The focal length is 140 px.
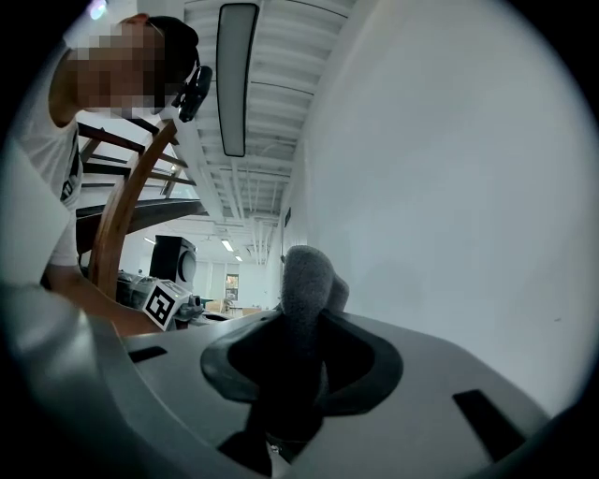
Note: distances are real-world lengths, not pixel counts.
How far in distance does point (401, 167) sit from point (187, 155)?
1.910 m

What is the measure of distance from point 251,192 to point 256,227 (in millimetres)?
1060

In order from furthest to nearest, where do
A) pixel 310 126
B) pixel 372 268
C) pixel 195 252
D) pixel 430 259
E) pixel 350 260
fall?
pixel 195 252, pixel 310 126, pixel 350 260, pixel 372 268, pixel 430 259

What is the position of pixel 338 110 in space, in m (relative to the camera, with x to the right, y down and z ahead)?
(0.165, -0.583, 0.500)

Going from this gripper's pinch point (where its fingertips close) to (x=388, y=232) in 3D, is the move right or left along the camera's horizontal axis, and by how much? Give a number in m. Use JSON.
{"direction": "right", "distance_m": 0.194}

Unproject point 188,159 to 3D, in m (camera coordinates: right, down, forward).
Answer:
(-1.291, -0.907, 1.224)

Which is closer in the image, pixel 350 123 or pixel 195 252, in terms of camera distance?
pixel 350 123

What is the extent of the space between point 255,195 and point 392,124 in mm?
2231

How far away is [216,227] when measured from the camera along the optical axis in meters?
3.208

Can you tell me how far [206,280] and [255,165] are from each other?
5786 millimetres

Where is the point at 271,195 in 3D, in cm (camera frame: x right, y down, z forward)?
(-50.1, -73.1, 225.7)

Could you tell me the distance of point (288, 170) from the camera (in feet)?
5.476

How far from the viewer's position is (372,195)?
1.076 ft

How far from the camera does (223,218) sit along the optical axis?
8.779 feet

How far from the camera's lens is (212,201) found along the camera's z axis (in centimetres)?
206.0

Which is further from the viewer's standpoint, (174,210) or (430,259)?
(174,210)

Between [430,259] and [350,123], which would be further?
[350,123]

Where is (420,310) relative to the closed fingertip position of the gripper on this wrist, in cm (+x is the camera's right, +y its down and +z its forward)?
(21.5, 7.2, 8.3)

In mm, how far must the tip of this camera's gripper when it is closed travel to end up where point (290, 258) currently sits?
38

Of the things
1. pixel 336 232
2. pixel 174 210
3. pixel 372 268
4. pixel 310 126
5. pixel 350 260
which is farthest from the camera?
pixel 174 210

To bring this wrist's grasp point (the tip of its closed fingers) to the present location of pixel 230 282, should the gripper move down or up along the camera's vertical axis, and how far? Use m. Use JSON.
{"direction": "down", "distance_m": 1.745}

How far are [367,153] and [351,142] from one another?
4.72 inches

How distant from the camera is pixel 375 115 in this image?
0.293 metres

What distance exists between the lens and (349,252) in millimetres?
415

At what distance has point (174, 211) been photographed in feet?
4.339

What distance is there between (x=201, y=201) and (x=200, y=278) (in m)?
4.752

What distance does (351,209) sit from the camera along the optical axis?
41.9 centimetres
